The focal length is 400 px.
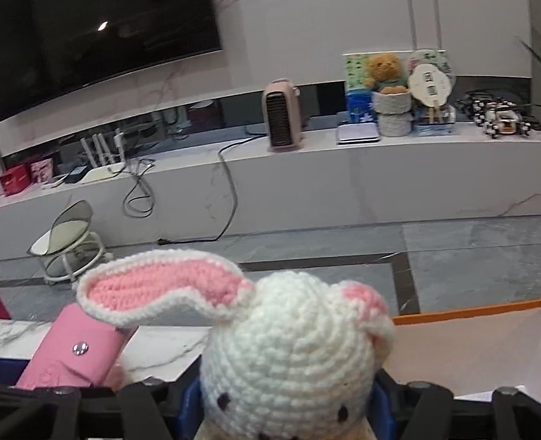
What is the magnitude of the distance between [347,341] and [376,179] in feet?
4.43

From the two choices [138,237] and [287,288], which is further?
[138,237]

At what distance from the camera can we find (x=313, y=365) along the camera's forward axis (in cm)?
9.6

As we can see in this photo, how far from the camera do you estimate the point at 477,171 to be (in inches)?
51.58

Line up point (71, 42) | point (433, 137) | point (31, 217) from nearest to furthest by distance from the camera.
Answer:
1. point (433, 137)
2. point (71, 42)
3. point (31, 217)

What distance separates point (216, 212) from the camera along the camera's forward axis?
5.082 ft

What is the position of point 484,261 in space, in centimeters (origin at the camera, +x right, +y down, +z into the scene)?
(67.6, 11.6, 116.0)

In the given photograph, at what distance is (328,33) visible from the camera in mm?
1424

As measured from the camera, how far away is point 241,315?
0.347ft

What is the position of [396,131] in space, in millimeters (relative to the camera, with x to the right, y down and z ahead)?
(445, -324, 1397)

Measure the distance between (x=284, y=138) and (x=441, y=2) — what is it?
2.653 ft

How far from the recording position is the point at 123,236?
5.466 feet

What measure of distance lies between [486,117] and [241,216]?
3.319 ft

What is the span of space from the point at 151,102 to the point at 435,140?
3.772 ft

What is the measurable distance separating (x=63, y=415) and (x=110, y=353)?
14.7cm

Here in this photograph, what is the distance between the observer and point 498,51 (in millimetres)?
1319

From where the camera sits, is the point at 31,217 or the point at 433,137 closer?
the point at 433,137

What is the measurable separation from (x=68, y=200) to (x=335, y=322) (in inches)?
69.61

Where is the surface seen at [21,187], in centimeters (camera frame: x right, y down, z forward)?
(-129.7, -20.2, 184.3)

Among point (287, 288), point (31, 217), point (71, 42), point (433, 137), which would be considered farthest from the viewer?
point (31, 217)

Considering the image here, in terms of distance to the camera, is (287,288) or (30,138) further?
(30,138)

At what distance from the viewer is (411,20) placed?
1.34 metres

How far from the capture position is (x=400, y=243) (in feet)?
4.38
